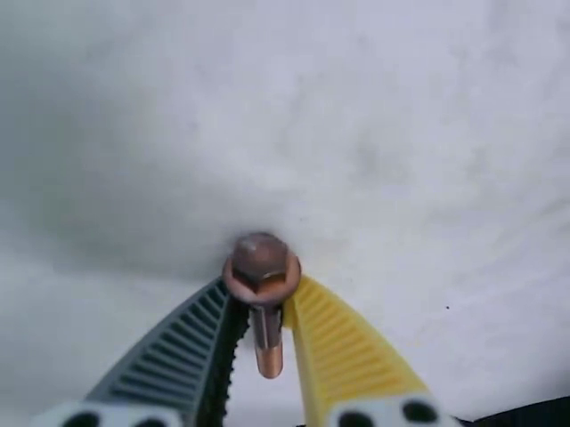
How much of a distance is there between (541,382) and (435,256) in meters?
0.161

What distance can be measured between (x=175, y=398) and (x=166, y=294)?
0.051 meters

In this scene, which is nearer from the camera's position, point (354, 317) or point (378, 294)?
point (354, 317)

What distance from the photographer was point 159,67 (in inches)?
3.04

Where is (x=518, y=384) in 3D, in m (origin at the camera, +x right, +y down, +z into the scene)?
(0.133, 0.097, 0.230)

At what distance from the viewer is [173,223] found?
4.20 inches

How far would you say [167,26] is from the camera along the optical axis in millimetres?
72

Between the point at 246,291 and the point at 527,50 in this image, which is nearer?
the point at 527,50

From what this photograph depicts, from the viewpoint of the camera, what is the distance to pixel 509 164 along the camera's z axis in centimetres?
10.8

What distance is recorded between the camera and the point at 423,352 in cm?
18.3

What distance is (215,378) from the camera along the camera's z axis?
90 millimetres

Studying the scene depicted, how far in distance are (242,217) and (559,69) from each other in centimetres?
8.2

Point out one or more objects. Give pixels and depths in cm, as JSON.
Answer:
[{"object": "white table", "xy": [401, 134], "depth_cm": 9.6}, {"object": "copper bolt", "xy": [262, 266], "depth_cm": 10.6}]

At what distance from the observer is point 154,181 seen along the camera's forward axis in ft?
0.315

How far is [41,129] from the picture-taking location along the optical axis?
83 mm

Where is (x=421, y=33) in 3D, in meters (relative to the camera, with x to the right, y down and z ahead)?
(0.027, -0.036, 0.079)

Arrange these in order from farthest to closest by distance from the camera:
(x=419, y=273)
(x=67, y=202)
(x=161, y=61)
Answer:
(x=419, y=273) → (x=67, y=202) → (x=161, y=61)

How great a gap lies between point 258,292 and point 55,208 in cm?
5.4
